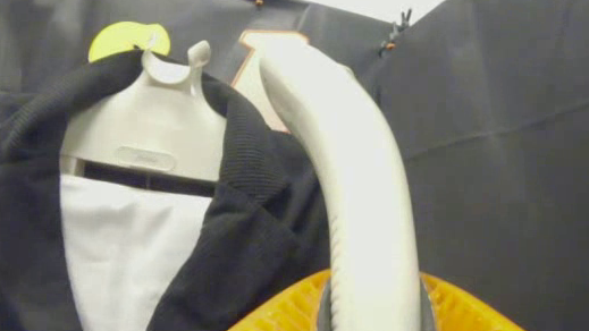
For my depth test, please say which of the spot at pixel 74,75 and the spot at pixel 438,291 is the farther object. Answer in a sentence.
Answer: The spot at pixel 74,75 sits farther back.
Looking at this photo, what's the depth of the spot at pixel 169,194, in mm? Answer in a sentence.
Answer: The depth is 254 mm.
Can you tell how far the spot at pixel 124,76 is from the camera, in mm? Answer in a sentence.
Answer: The camera is 291 mm from the spot at pixel 124,76.
